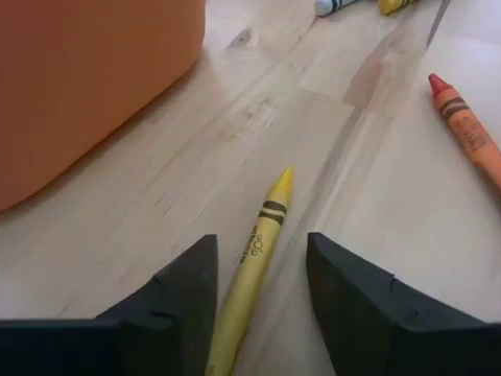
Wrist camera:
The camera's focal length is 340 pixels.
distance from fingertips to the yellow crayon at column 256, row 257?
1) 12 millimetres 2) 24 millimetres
1
